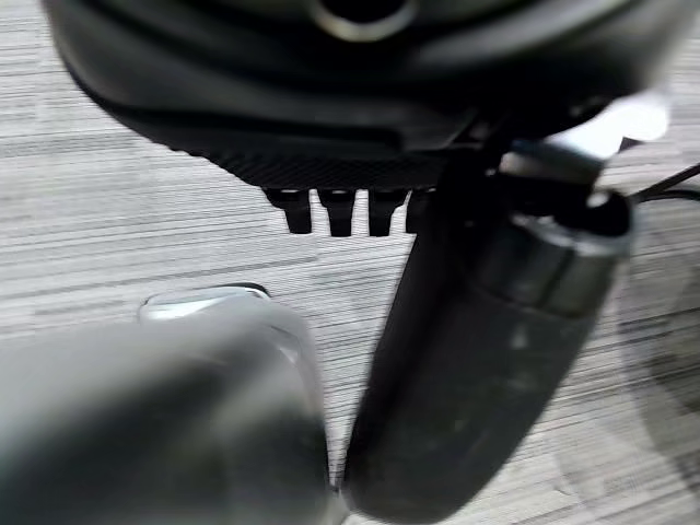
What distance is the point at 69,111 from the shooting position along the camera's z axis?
2.038 feet

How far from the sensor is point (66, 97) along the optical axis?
62.5 centimetres

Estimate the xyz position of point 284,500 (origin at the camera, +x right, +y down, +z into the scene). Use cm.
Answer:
(-2.7, 7.4, 10.9)

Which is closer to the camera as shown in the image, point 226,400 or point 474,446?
point 474,446

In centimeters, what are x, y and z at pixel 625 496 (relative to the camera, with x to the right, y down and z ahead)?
(51.1, 43.9, 65.2)

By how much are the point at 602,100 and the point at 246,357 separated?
0.563 feet

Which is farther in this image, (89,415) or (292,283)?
(292,283)

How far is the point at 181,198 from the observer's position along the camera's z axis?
24.48 inches

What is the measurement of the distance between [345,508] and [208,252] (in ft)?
1.92

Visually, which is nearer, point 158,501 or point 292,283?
point 158,501

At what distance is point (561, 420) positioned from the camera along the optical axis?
0.67 meters

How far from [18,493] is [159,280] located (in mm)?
553

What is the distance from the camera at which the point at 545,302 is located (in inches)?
1.87

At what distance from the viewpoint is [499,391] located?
0.187ft

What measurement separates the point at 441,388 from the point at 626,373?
0.86 metres

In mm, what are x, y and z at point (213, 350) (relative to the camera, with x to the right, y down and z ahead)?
(-80, 40, 174)

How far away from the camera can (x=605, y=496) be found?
647 millimetres

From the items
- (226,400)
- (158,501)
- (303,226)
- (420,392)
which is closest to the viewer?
(420,392)

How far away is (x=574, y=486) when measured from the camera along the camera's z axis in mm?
642

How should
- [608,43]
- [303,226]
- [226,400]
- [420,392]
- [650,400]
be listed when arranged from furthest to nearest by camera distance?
1. [650,400]
2. [303,226]
3. [226,400]
4. [420,392]
5. [608,43]

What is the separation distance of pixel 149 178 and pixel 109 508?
2.152 ft

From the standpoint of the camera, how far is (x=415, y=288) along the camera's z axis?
0.06 metres

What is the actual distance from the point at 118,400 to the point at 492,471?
0.15 meters
